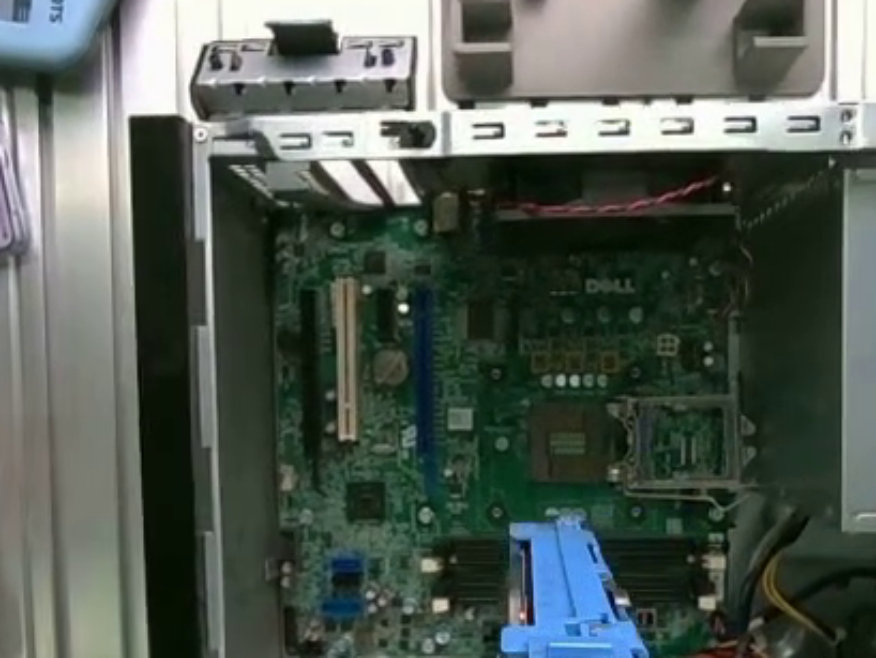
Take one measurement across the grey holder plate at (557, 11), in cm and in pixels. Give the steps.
True size ≈ 20.6 cm
Edges: (446, 2), (825, 2)
Size in pixels = 825 − 446 = 379 px
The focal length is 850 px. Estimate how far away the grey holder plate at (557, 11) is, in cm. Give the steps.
Distance from the camera = focal length × true size ÷ size in pixels = 850 × 20.6 ÷ 379 = 46.2 cm
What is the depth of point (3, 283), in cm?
48.0
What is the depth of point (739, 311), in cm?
45.0
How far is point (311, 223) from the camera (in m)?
0.456
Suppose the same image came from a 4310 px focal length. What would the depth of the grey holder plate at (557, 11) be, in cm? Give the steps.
Distance from the camera = focal length × true size ÷ size in pixels = 4310 × 20.6 ÷ 379 = 234.3 cm
